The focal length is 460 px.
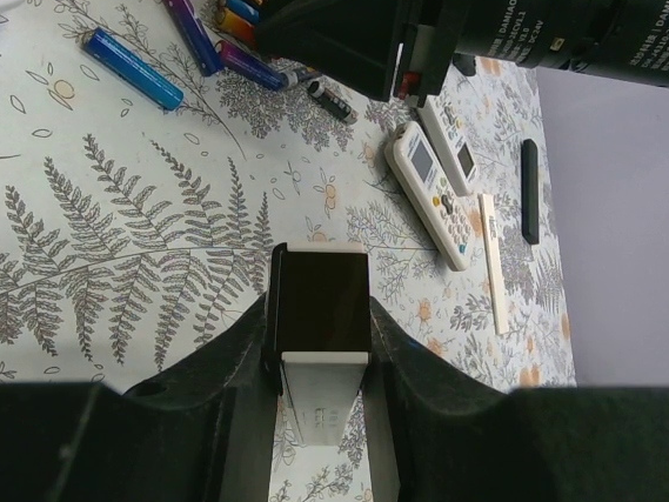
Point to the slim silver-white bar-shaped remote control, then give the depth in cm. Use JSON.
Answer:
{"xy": [323, 357], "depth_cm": 9.7}

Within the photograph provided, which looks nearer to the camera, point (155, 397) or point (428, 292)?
point (155, 397)

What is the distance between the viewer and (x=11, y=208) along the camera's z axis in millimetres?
158

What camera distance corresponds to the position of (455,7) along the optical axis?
0.572 feet

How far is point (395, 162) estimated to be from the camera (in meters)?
0.34

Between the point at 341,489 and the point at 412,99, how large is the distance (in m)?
0.22

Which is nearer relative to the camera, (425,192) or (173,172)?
(173,172)

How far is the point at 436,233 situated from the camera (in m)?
0.37

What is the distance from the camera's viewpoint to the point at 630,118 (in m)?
0.73

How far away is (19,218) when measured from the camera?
0.16 meters

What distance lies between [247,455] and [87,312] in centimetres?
12.4

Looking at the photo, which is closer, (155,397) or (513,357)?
(155,397)

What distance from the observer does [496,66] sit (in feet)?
2.03

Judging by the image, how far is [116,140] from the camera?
0.629 feet

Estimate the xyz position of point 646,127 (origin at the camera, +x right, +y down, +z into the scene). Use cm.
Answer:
(48.5, -19.2, 71.9)

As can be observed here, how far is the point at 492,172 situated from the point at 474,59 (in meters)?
0.13

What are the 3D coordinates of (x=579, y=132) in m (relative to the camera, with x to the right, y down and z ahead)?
(0.412, -0.200, 0.779)

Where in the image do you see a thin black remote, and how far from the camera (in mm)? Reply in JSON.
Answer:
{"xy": [530, 175], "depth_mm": 636}

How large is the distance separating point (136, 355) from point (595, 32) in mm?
229
